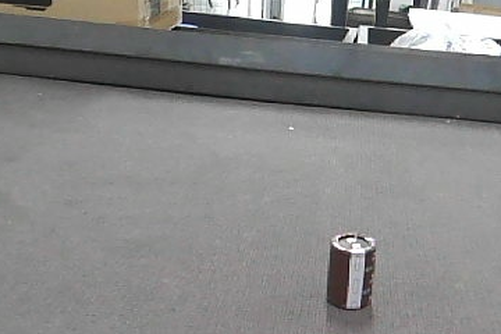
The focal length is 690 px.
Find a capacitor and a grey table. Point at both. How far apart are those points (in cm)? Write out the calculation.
Capacitor: pixel (351, 273), depth ≈ 43.6 cm
Grey table: pixel (91, 273), depth ≈ 46.9 cm
Gap in the image plane ≈ 17.5 cm
Depth gap = 46.9 - 43.6 = 3.3 cm
Total distance = √(gap in the image plane² + depth gap²) = √(17.5² + 3.3²) = 17.8 cm
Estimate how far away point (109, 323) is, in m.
0.414
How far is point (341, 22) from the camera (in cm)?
189.8
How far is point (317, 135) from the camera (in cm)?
79.5
